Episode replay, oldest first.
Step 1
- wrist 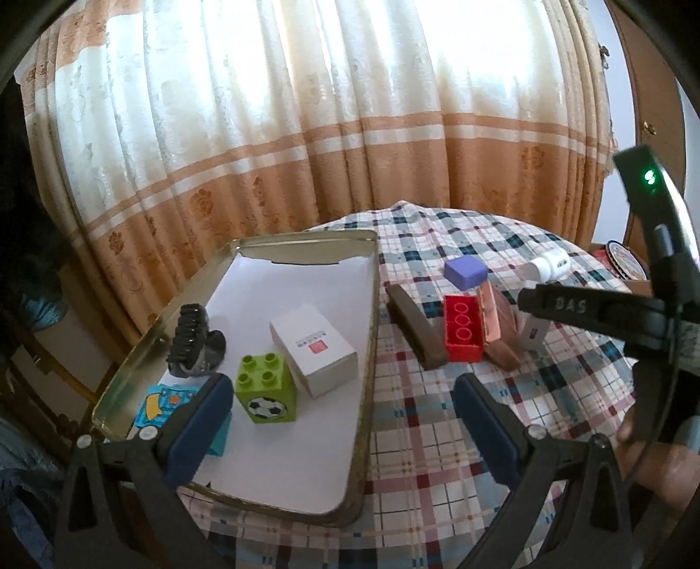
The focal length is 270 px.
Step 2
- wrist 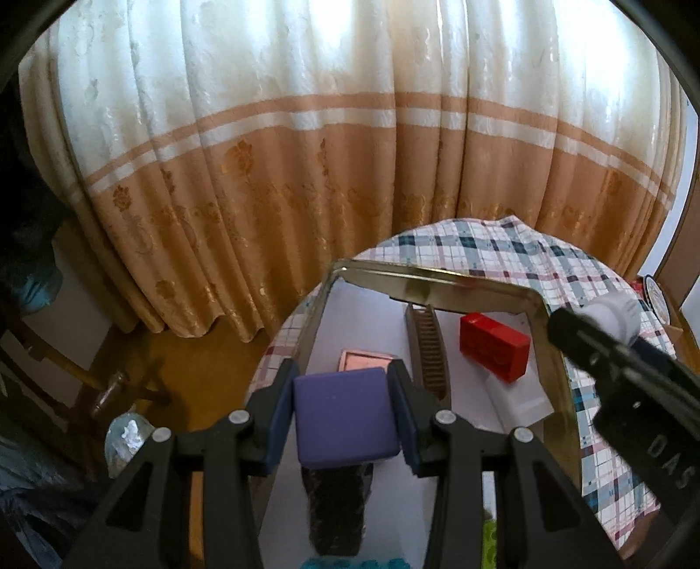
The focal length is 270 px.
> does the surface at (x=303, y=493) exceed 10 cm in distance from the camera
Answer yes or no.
Yes.
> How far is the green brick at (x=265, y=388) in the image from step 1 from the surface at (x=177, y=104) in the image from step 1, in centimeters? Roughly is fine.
73 cm.
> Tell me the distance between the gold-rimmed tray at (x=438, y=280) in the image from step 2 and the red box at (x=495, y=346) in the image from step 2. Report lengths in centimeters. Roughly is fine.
8 cm.
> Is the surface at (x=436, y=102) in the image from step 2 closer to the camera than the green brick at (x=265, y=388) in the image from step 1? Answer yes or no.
No.
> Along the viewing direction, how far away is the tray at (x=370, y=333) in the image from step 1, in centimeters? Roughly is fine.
17 cm.
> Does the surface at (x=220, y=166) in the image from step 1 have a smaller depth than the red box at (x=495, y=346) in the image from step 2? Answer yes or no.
No.
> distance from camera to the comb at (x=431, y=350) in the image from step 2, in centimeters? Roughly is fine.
19 cm.
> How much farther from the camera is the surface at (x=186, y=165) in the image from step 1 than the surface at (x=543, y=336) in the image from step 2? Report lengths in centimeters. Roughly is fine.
36 cm.
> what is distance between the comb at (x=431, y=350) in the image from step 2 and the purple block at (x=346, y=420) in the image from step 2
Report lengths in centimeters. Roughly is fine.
12 cm.
